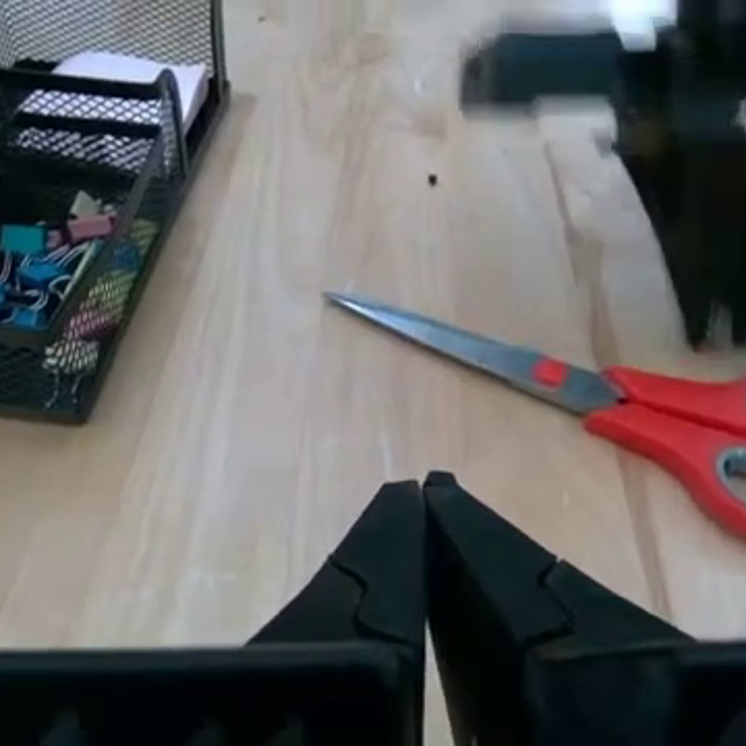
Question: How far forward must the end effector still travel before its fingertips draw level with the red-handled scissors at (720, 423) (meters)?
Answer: Looks like 0.094 m.

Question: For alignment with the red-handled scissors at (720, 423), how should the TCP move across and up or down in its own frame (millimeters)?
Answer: Move 104 mm to the right and 28 mm down.

